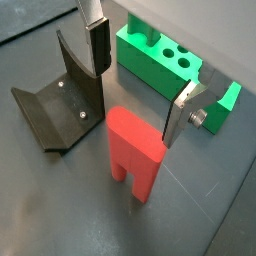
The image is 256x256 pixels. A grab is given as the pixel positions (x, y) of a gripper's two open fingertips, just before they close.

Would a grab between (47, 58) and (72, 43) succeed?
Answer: No

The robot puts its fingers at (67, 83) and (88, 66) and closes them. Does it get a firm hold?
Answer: Yes

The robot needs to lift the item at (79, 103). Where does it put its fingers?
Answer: [[64, 70], [79, 58]]

